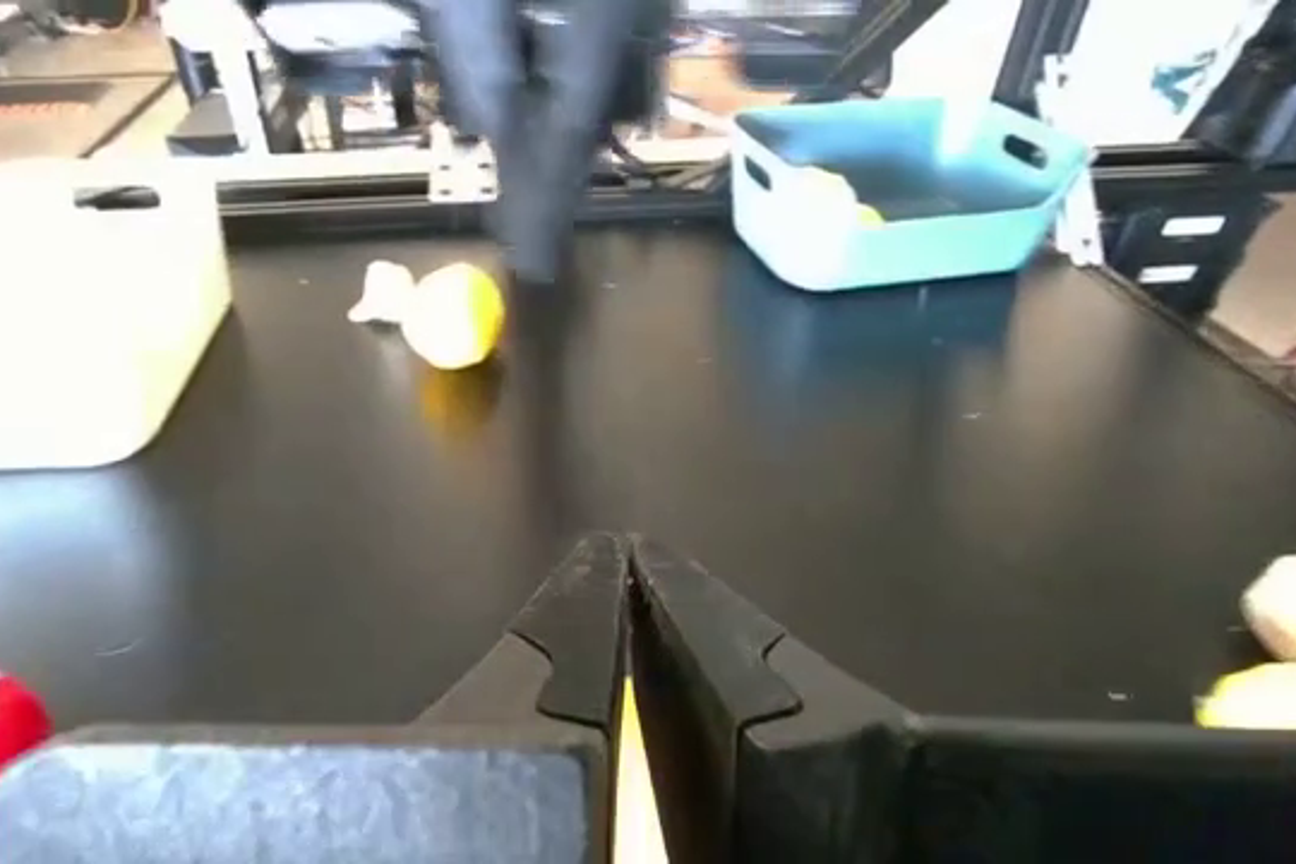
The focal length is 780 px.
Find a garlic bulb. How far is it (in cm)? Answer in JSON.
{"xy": [380, 294], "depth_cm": 46.5}
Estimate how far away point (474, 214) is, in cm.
57.8
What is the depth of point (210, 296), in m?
0.45
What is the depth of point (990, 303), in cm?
48.4
